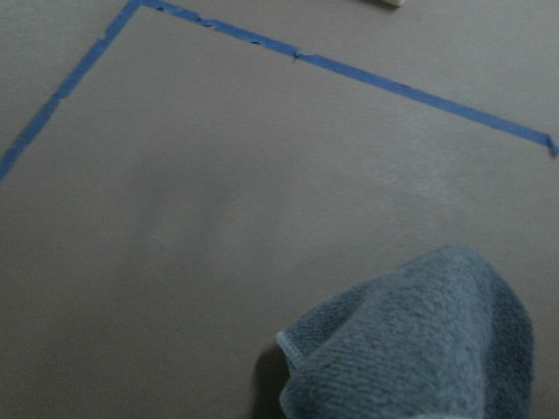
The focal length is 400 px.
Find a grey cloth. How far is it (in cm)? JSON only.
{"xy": [416, 314], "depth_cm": 15.3}
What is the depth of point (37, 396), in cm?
18.9
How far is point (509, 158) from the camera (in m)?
0.26
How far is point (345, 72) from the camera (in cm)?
28.2
